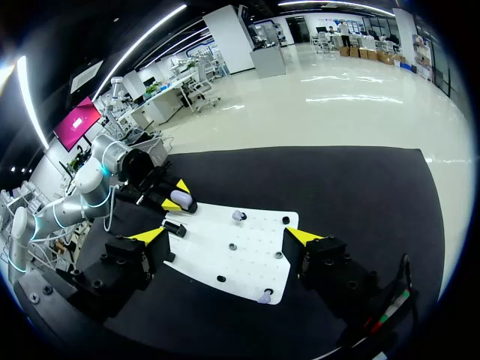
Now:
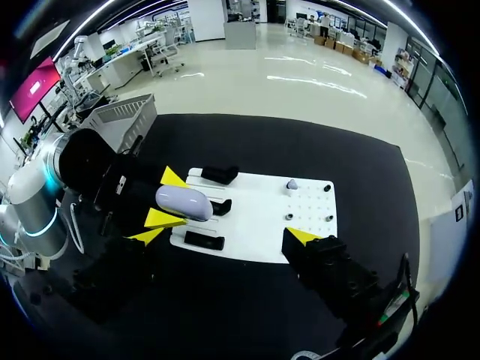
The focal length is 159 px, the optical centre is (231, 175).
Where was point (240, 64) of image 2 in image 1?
[273, 92]
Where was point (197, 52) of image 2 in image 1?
[232, 85]
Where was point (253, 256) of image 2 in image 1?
[197, 277]
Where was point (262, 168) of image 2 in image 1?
[228, 201]
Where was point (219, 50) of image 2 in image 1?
[252, 80]
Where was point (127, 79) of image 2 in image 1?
[170, 115]
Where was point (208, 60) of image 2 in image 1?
[243, 92]
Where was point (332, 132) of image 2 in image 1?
[319, 153]
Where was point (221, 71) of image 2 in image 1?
[255, 102]
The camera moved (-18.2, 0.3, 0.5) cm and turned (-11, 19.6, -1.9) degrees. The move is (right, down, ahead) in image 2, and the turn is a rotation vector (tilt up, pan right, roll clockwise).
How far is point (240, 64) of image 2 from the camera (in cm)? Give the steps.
Same point in image 1: (273, 92)
Lens distortion: too large to triangulate
Depth ~ 229.5 cm
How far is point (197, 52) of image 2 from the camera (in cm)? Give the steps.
Same point in image 1: (232, 85)
Lens distortion: too large to triangulate
Depth ~ 298.5 cm
